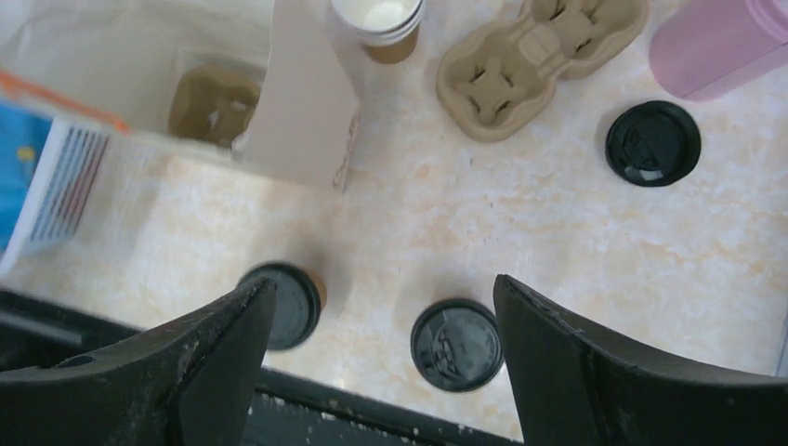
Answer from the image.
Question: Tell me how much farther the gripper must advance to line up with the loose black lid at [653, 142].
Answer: 27.0 centimetres.

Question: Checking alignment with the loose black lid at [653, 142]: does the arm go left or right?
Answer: Right.

